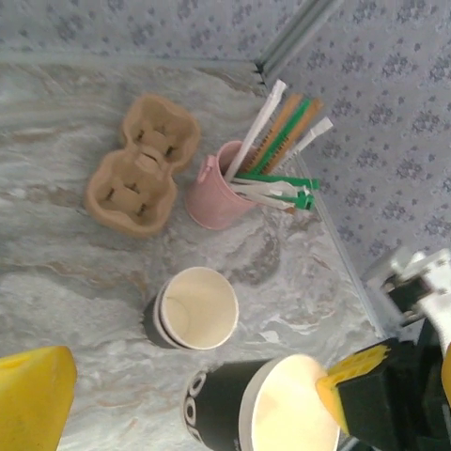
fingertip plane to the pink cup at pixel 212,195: 0.414m.
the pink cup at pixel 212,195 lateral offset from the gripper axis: 0.060m left.
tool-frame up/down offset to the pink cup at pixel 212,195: 0.113m down.
